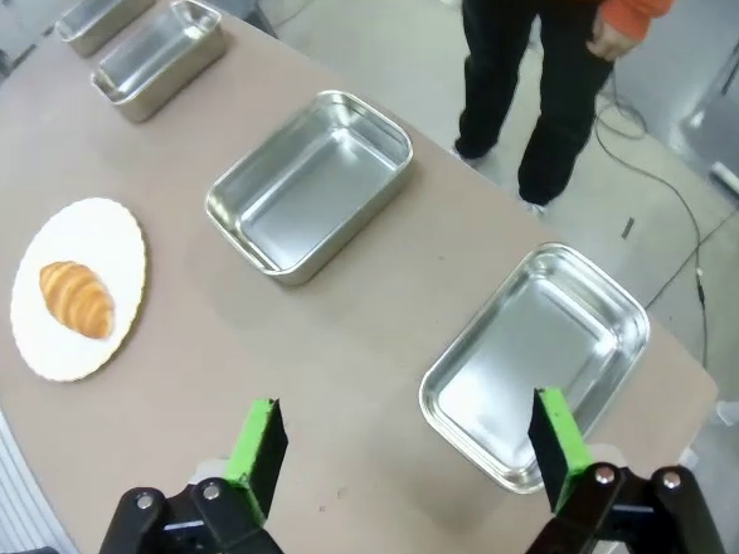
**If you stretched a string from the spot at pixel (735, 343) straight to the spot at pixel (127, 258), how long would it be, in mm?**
1681 millimetres.

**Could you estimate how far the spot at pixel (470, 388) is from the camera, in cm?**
38.2 centimetres.

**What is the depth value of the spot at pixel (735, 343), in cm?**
116.6 centimetres.

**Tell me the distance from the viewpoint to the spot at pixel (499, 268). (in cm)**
41.3 centimetres.

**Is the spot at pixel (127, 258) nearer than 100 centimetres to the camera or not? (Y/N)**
Y.

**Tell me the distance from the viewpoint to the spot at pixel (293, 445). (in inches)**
15.1 inches.

